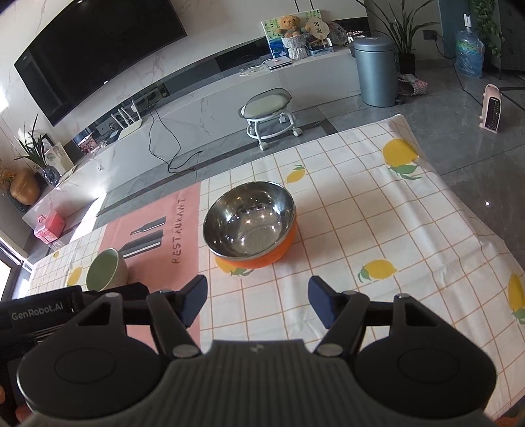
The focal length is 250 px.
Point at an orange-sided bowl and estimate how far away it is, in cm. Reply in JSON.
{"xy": [259, 261], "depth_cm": 28.5}
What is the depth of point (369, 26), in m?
1.144
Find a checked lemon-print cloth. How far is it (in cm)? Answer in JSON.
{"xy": [377, 204], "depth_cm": 33.8}
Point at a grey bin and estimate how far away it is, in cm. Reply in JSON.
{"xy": [376, 71], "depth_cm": 101.3}
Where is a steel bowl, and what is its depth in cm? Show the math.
Pixel: (249, 218)
Edge pixels: (207, 246), (295, 206)
Size in the image = √((295 - 207)² + (246 - 206)²) = 97 px
Actual size ≈ 12.1 cm
Depth = focal length × actual size / size in the image = 250 × 12.1 / 97 = 31.2 cm
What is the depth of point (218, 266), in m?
0.363
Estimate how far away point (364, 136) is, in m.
0.443
